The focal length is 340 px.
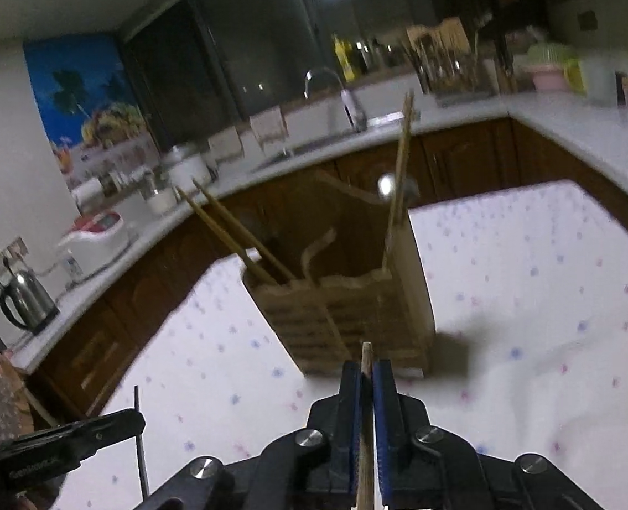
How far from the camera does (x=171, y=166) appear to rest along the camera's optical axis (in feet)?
5.863

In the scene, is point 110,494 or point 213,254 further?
point 213,254

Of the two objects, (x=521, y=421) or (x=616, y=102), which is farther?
(x=616, y=102)

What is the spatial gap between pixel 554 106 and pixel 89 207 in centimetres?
213.0

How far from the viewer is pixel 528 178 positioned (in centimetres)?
101.0

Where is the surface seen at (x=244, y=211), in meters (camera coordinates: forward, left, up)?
(1.562, 0.326, 0.203)

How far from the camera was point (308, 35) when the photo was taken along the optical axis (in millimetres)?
1715

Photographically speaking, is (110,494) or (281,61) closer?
(110,494)

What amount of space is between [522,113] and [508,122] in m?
0.190

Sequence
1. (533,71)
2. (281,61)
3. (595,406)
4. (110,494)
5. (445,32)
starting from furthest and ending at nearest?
(281,61), (445,32), (533,71), (110,494), (595,406)

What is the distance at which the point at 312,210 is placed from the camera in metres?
0.315

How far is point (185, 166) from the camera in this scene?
5.896 ft

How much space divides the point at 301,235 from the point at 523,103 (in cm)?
115.1

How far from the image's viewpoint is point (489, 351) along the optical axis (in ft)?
0.901

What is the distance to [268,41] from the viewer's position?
5.896 ft

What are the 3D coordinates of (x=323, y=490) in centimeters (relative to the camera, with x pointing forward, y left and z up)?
(5.7, 0.0, -4.7)

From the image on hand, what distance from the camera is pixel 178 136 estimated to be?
2268 millimetres

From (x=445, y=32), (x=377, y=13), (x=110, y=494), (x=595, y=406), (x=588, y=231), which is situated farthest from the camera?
(x=377, y=13)

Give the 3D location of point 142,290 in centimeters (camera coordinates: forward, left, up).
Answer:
(121.1, 67.6, -12.3)

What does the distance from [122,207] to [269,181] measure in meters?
0.962

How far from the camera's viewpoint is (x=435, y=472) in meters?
0.057

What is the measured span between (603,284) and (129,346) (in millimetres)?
1324

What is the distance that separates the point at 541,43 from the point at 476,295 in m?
1.714
